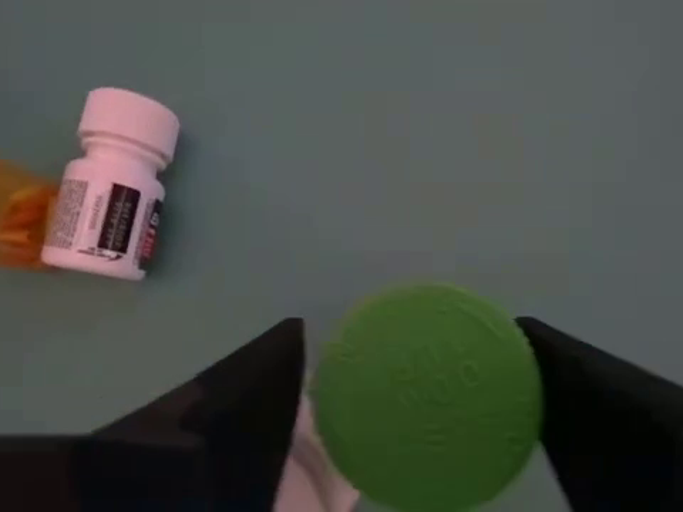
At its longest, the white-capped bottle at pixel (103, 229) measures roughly 7.1 centimeters.
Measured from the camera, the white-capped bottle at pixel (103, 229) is 16.5 centimeters away.
